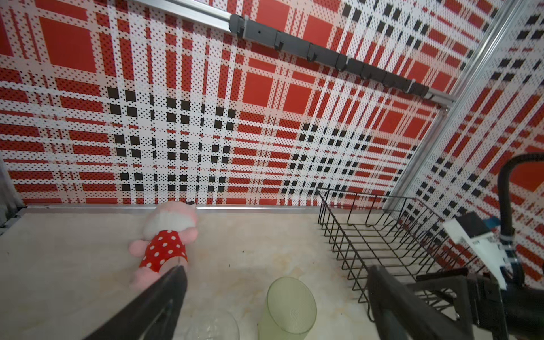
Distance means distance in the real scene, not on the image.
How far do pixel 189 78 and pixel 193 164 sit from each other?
0.216 meters

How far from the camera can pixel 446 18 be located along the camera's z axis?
525 mm

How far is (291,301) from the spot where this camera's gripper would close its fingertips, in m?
0.248

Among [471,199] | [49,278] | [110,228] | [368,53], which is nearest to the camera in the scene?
[49,278]

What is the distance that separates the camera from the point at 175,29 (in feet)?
1.260

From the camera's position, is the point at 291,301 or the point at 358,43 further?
the point at 358,43

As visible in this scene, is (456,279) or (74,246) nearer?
(456,279)

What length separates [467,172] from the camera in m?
0.628

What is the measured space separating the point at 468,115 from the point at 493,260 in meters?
0.586

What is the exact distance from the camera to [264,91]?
499 mm

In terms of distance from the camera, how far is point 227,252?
0.469m

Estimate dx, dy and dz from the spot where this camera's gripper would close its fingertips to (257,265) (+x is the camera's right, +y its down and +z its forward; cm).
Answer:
(-4.4, 16.7, 36.5)

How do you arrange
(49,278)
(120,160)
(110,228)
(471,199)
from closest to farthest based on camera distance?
(49,278) < (110,228) < (120,160) < (471,199)

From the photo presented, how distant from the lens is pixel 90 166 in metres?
0.467

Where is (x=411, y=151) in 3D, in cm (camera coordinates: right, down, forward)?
(53.1, -6.3, 75.2)

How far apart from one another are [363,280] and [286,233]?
0.229 meters

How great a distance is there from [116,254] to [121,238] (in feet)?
0.130

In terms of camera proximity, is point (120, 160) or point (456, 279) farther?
point (120, 160)

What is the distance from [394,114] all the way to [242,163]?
52.6cm

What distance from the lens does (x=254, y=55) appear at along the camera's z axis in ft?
1.467

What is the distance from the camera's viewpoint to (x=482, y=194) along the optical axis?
591 millimetres

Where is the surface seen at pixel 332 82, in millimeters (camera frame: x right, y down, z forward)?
(156, -224, 533)

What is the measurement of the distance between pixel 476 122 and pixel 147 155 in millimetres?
993

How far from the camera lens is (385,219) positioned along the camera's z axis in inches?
30.27

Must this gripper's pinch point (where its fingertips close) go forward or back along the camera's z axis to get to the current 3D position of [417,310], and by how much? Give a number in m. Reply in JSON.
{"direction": "back", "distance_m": 0.031}

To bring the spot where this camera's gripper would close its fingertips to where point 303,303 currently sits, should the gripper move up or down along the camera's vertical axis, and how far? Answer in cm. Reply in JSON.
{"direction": "down", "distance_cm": 14.6}

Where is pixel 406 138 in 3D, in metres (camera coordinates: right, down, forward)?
(0.485, -0.103, 0.713)
